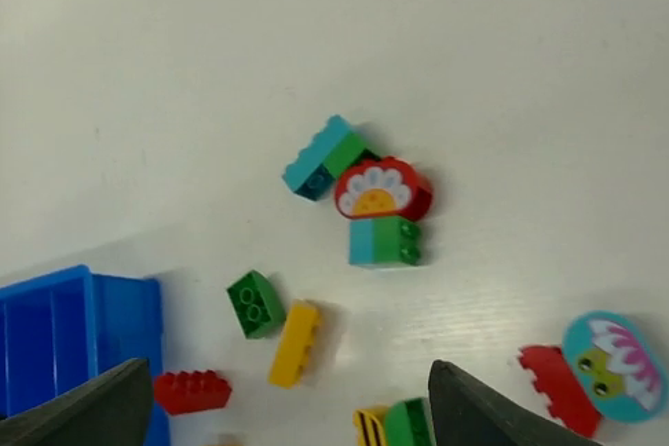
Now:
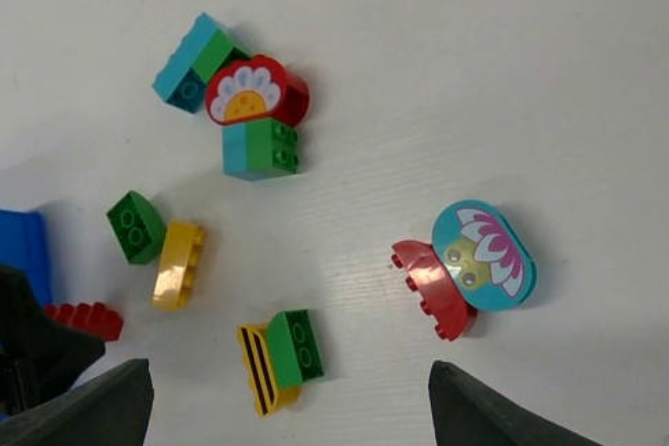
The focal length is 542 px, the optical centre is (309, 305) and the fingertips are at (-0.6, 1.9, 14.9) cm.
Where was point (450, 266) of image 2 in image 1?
[581, 374]
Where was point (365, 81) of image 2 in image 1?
[490, 185]
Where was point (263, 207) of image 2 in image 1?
[383, 295]
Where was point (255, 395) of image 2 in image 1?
out of view
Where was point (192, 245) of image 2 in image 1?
[311, 327]
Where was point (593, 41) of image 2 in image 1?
out of view
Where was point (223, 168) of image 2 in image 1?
[349, 258]
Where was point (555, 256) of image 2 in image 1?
out of view
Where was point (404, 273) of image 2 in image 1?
[530, 374]
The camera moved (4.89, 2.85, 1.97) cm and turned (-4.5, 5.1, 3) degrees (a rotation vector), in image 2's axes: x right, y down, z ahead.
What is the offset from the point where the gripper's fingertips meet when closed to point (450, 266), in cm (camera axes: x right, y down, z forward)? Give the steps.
In image 1: (581, 374)
Lens distortion: small
With the camera's turn undone = (581, 374) rotated by (4.5, -5.1, -3) degrees = (524, 317)
Parallax in x = 524 - 450 = 74 px
Pixels from centre = 524 - 309 = 215 px
Depth = (focal length × move right - pixels from centre × move ahead) / parallax = (542 × 4.89 - 215 × 1.97) / 74 = (2650.38 - 423.55) / 74 = 2226.83 / 74 = 30.1 cm
Right of the camera = (x - centre x) × depth / focal length = (450 - 309) × 30.1 / 542 = 7.8 cm
Down from the camera = (y - centre y) × depth / focal length = (266 - 305) × 30.1 / 542 = -2.2 cm
From the fingertips = (right, down, depth) - fingertips = (7.8, -2.2, 30.1) - (-0.6, 1.9, 14.9) = (8.4, -4.1, 15.2) cm
Is that point where the fingertips would close? no
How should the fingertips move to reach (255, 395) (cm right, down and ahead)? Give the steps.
In image 1: out of view, so can't triangulate
Depth ≈ 35.5 cm
Right of the camera = (x - centre x) × depth / focal length = (255 - 309) × 35.5 / 542 = -3.5 cm
Down from the camera = (y - centre y) × depth / focal length = (395 - 305) × 35.5 / 542 = 5.9 cm
From the fingertips = (right, down, depth) - fingertips = (-3.5, 5.9, 35.5) - (-0.6, 1.9, 14.9) = (-2.9, 4.0, 20.6) cm
Is that point where the fingertips would close? no
